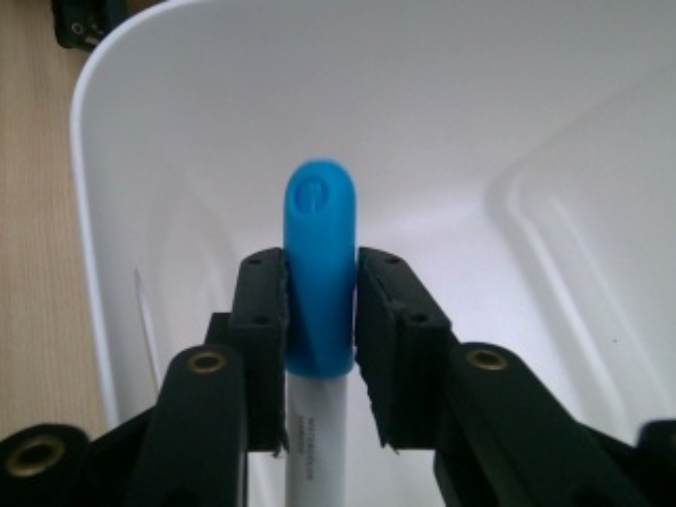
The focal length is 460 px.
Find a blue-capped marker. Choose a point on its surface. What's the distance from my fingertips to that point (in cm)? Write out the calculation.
Where the fingertips would meet: pixel (318, 280), depth ≈ 11.2 cm
Blue-capped marker: pixel (317, 203), depth ≈ 9.7 cm
Ahead = object depth - fingertip depth = 9.7 - 11.2 = -1.5 cm
Right of the fingertips ≈ -0.1 cm
Down from the fingertips ≈ -1.7 cm
Distance = sqrt(ahead^2 + right^2 + down^2) = sqrt((-1.5)^2 + (-0.1)^2 + (-1.7)^2) = 2.3 cm
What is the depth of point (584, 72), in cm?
19.0
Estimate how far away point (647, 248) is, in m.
0.233
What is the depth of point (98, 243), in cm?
8.7
